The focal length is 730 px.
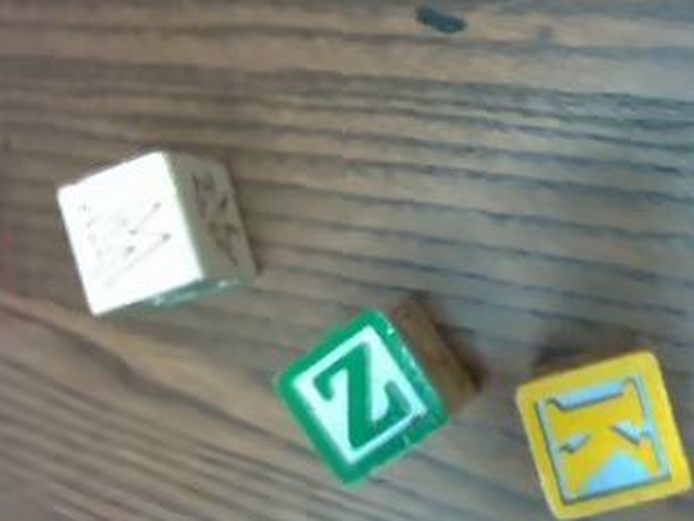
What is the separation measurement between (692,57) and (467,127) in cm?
5.5

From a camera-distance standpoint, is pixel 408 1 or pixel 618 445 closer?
pixel 618 445

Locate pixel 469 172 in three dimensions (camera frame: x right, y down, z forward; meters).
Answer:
(0.031, -0.022, 0.180)

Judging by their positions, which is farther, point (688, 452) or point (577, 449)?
point (688, 452)

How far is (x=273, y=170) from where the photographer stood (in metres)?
0.198

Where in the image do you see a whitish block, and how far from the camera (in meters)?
[154, 231], 0.175 meters

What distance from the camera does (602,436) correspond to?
0.139 m

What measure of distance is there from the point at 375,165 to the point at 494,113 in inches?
1.29

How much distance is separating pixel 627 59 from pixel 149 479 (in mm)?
168

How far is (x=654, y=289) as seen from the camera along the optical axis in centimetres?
16.4

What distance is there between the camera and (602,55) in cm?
16.9

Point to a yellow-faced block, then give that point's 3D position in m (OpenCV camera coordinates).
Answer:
(604,434), at (0.052, 0.035, 0.139)

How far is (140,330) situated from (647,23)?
0.154 meters

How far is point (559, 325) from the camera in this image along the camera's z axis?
17.2 centimetres

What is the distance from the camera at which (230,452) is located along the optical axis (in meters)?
0.203

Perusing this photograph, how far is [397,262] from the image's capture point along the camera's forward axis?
0.612 feet

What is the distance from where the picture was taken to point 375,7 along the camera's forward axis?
0.189 m

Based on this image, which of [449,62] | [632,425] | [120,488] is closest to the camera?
[632,425]

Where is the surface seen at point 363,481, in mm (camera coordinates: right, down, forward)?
(5, 58, 190)
